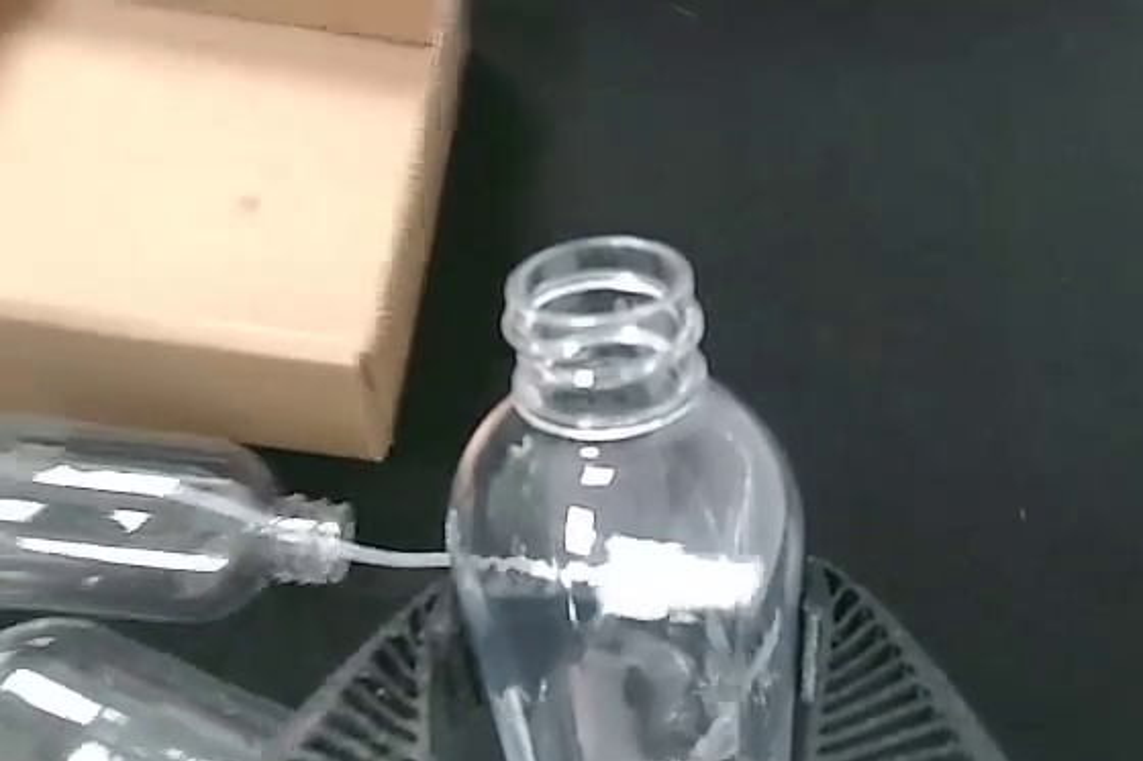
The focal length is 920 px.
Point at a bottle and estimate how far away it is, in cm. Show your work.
Location: (623, 529)
Endpoints: (473, 650), (800, 560)
Size in pixels = √((800 - 473)² + (650 - 560)²) = 339 px
Physical size ≈ 4.4 cm
Depth = focal length × physical size / size in pixels = 920 × 4.4 / 339 = 11.9 cm
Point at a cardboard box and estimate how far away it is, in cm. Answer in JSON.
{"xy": [219, 182], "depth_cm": 27.9}
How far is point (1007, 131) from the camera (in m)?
0.324
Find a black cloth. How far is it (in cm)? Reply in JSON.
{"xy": [990, 233], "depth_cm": 30.4}
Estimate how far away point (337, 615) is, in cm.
22.8
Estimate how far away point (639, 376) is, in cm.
10.5
